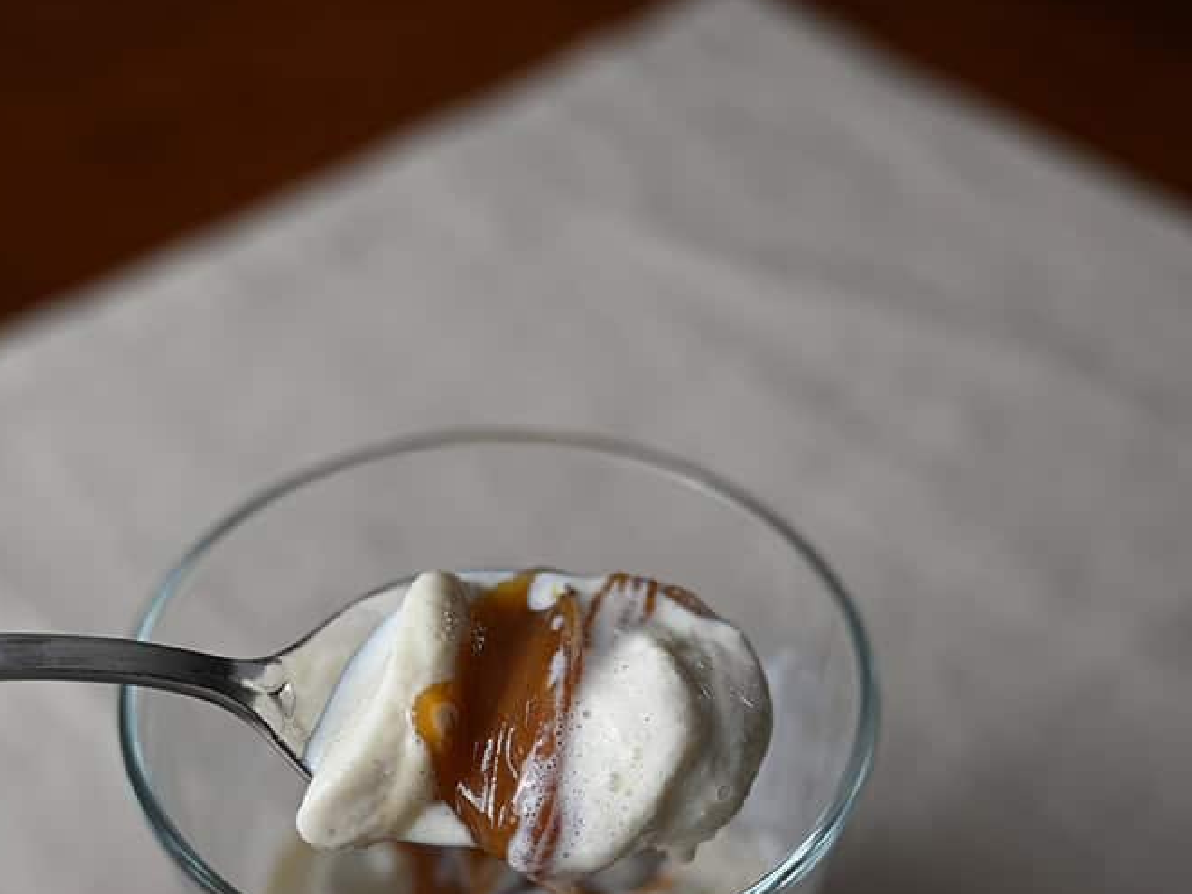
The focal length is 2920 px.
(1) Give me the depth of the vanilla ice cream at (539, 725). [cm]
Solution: 26.3
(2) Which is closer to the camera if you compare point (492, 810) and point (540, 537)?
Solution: point (492, 810)
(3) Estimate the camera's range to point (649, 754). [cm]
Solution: 25.8
